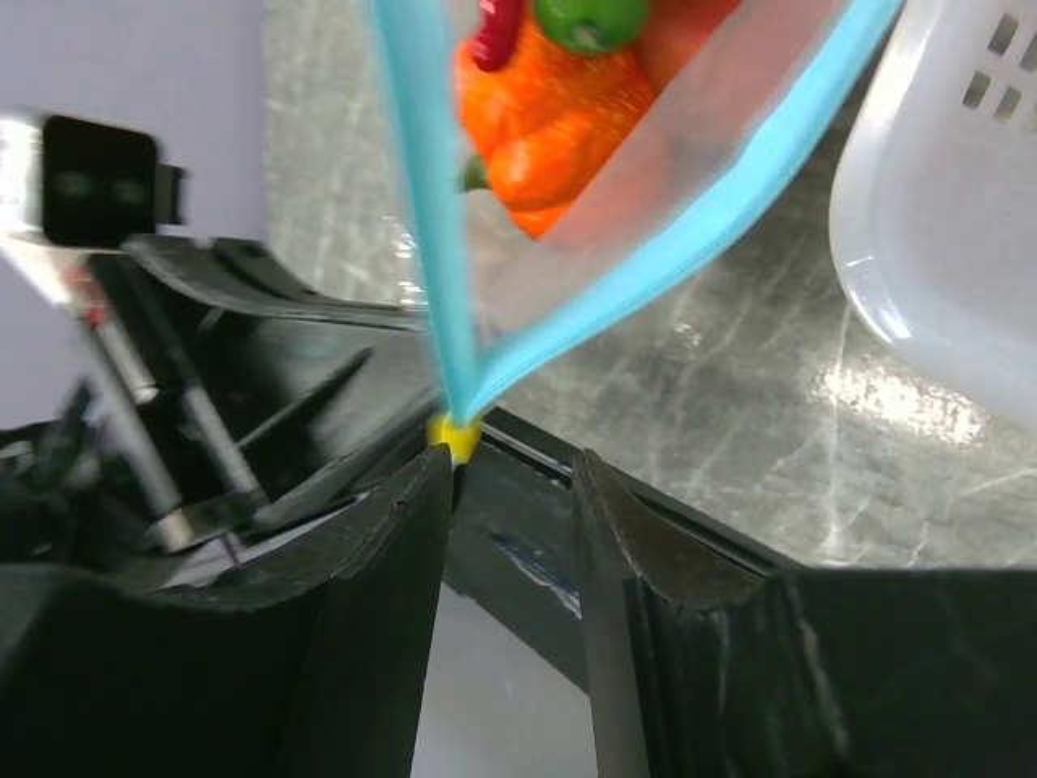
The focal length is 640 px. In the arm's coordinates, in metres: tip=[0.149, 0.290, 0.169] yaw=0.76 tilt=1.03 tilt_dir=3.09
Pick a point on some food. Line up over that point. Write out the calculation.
Food: pixel (588, 36)
Going straight down, the gripper lands at: (826, 379)
Error right in the picture ≈ 0.003 m
Error up in the picture ≈ 0.096 m
Picture right, in the arm's axes = (cos(yaw), sin(yaw)) = (cos(0.76), sin(0.76)) = (0.725, 0.689)
Picture up, in the arm's axes = (-sin(yaw), cos(yaw)) = (-0.689, 0.725)
Move = error right × picture right + error up × picture up = 0.003 × (0.725, 0.689) + 0.096 × (-0.689, 0.725) = (-0.064, 0.072) m
New position = tip + move = (0.149, 0.290) + (-0.064, 0.072) = (0.085, 0.362) m
Distance to move = √((-0.064)² + 0.072²) = 0.096 m
Lined up already (within 0.02 m)? 0.096 ≥ 0.02, so no
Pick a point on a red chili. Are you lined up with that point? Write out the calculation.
Red chili: pixel (495, 41)
Going straight down, the gripper lands at: (826, 379)
Error right in the picture ≈ -0.012 m
Error up in the picture ≈ 0.095 m
Picture right, in the arm's axes = (cos(yaw), sin(yaw)) = (cos(0.76), sin(0.76)) = (0.725, 0.689)
Picture up, in the arm's axes = (-sin(yaw), cos(yaw)) = (-0.689, 0.725)
Move = error right × picture right + error up × picture up = -0.012 × (0.725, 0.689) + 0.095 × (-0.689, 0.725) = (-0.074, 0.061) m
New position = tip + move = (0.149, 0.290) + (-0.074, 0.061) = (0.075, 0.351) m
Distance to move = √((-0.074)² + 0.061²) = 0.096 m
Lined up (within 0.02 m)? 0.096 ≥ 0.02, so no
